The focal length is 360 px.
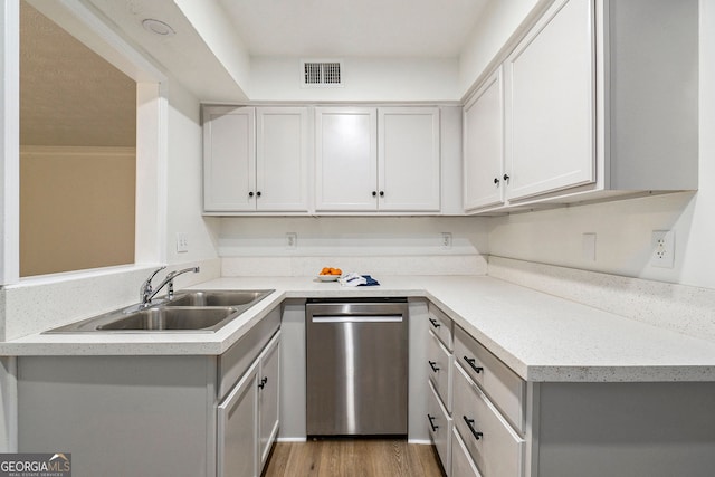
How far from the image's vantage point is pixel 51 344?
1.06 meters

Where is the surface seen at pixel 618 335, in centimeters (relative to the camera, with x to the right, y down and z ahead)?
(81, 30, 111)

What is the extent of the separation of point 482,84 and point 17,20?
208 cm

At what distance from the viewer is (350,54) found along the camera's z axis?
2422 mm

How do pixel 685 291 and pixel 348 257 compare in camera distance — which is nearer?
pixel 685 291

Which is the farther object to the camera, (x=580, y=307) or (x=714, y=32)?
(x=580, y=307)

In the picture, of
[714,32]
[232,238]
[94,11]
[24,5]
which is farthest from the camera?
[232,238]

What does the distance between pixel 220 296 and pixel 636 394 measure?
6.08ft

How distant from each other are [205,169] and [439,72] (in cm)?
175

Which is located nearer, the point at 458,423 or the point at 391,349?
the point at 458,423

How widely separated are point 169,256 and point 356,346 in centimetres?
116

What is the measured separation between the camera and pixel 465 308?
1.50 meters

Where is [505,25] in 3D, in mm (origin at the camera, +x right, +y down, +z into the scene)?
(703, -1013, 1702)

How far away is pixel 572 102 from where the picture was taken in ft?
4.04

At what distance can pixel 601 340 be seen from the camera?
1063 mm

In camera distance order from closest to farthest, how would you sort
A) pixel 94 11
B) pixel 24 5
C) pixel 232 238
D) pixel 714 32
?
pixel 714 32, pixel 94 11, pixel 24 5, pixel 232 238

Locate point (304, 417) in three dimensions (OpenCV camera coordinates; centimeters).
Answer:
(-31, 103, 207)

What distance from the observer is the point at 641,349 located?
0.98m

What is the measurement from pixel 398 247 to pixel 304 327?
104 centimetres

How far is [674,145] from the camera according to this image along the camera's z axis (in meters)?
1.12

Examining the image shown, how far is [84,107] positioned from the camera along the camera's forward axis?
128 inches

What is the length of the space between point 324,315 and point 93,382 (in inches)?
44.7

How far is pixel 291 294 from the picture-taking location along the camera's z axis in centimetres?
204
